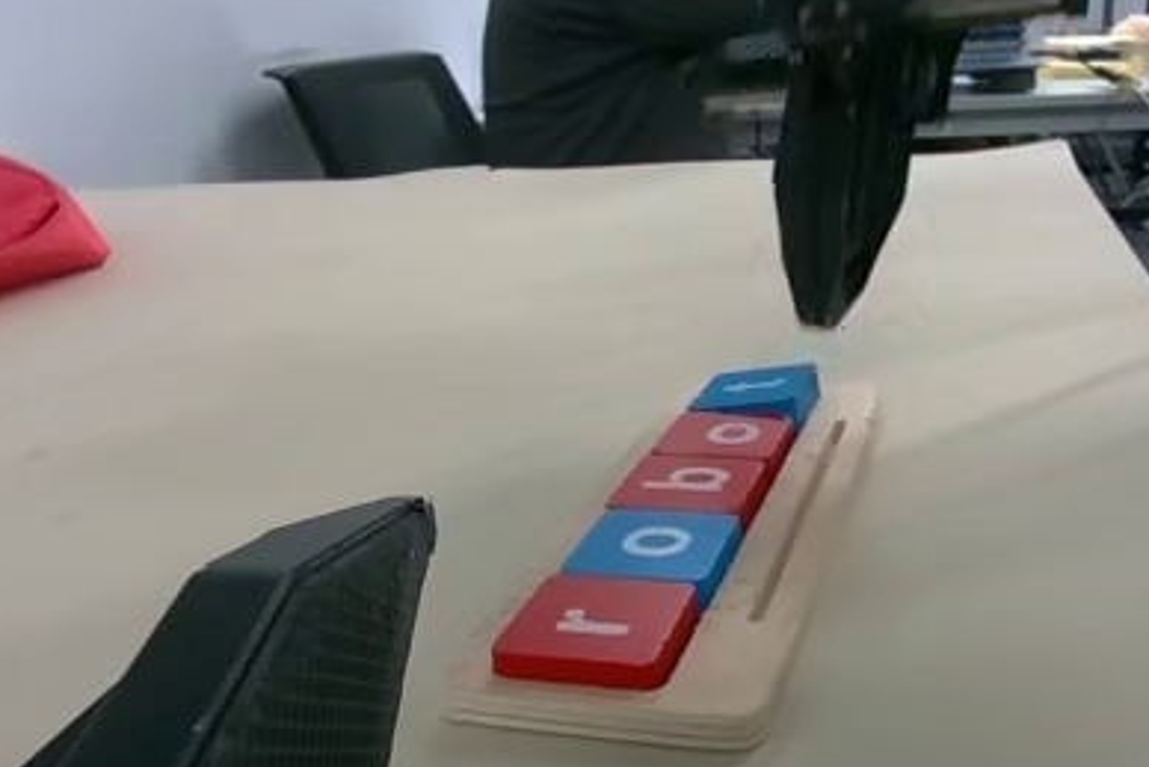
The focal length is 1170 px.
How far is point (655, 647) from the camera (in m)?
0.192
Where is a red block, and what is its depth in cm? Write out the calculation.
Location: (605, 632)
Edges: (506, 625), (689, 639)
Size in pixels = sqrt((689 - 506)**2 + (639 - 625)**2) = 184 px
True size ~ 3.2 cm
Depth = focal length * true size / size in pixels = 1170 * 3.2 / 184 = 20.3 cm
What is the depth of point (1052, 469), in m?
0.278
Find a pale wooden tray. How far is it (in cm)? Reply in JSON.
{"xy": [718, 703], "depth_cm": 18.7}
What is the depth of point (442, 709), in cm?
19.9
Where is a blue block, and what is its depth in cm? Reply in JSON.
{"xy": [691, 549], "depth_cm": 22.2}
